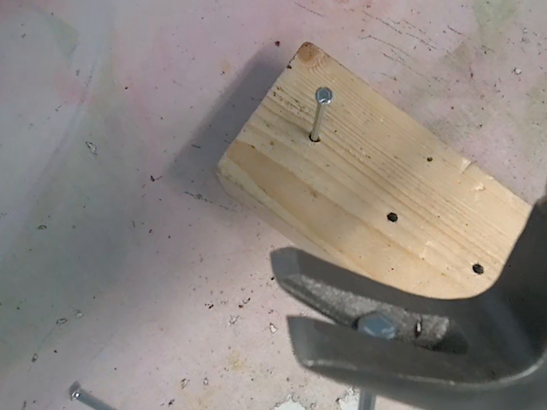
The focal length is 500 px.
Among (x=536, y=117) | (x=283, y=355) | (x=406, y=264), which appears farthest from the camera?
(x=536, y=117)

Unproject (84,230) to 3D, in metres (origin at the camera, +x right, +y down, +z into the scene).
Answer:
(-0.097, 0.015, 0.286)

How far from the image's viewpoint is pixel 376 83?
0.978 ft

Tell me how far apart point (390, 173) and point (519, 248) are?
0.140 metres

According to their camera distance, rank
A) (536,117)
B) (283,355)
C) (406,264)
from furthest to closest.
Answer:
(536,117)
(283,355)
(406,264)

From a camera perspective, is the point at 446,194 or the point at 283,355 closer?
the point at 446,194

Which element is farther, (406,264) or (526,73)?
(526,73)

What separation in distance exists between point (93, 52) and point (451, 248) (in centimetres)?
22.1

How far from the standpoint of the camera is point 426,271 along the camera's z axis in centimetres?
23.3

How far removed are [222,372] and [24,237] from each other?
0.402ft

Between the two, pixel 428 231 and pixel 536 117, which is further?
pixel 536 117

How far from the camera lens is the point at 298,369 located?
265 mm

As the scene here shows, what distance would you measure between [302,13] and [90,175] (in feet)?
0.483

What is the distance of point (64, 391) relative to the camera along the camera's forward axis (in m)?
0.268

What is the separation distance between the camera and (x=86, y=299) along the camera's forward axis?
27.8cm

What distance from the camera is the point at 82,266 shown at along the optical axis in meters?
0.282

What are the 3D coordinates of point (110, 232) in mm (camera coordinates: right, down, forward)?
(-84, 16, 285)

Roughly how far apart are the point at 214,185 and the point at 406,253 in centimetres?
11.3

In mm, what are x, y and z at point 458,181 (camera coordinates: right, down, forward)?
(93, -10, 242)

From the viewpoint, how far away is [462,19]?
306mm

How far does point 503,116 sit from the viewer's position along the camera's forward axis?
0.291m

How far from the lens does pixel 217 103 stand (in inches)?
11.78

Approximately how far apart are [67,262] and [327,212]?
140 millimetres
